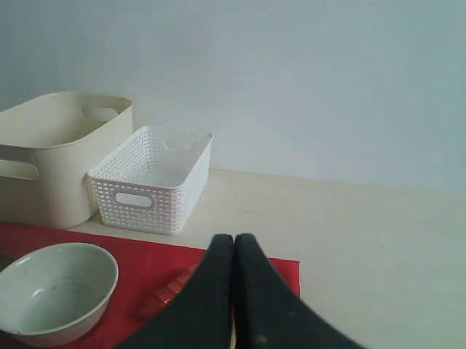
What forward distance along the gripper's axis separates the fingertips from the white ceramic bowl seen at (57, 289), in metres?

0.251 metres.

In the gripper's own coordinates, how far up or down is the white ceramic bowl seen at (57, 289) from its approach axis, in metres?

Go 0.220 metres down.

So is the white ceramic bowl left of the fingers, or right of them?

The answer is left.

